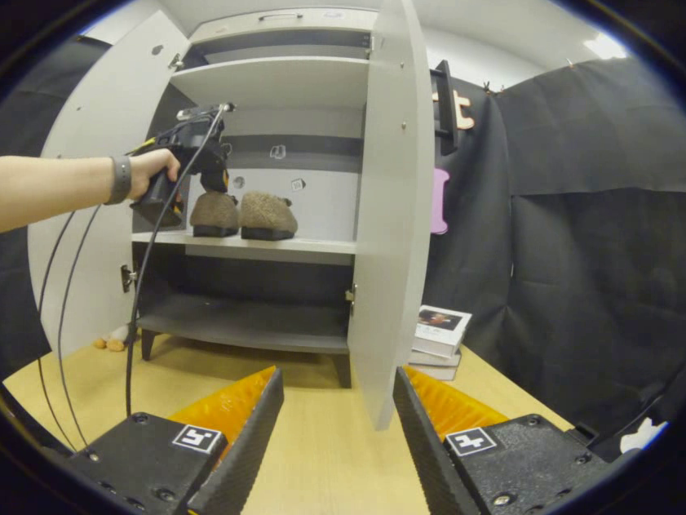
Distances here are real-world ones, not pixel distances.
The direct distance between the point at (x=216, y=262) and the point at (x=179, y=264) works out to 11.2 cm.
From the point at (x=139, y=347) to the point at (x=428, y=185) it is 72.7 cm.
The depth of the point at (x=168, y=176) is 25.2 cm.
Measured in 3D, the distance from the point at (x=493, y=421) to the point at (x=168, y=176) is 37.7 cm.
